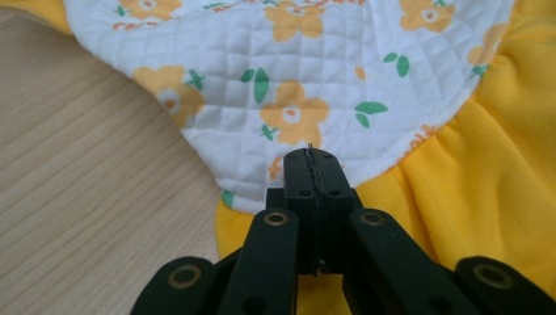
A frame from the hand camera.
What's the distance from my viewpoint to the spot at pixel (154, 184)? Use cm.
12.2 cm or so.
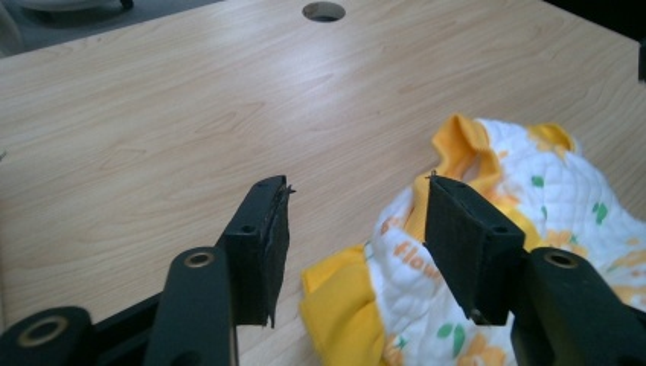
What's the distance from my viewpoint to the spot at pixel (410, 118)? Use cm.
27.2 cm or so.
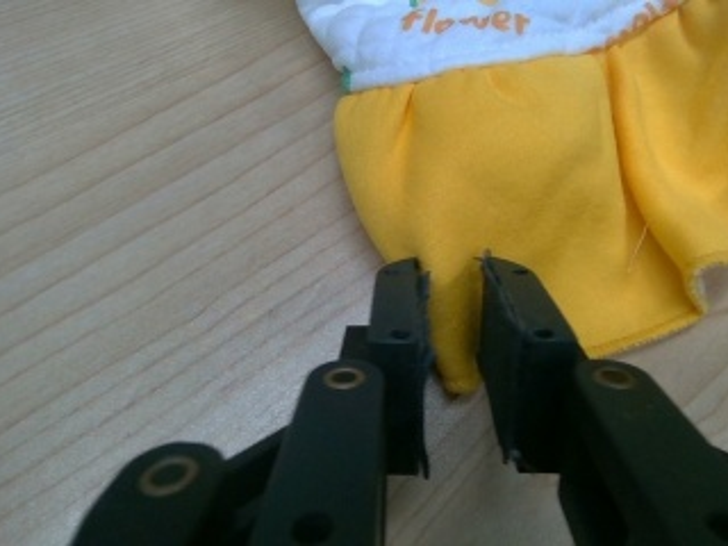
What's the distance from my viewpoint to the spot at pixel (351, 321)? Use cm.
11.5 cm or so.
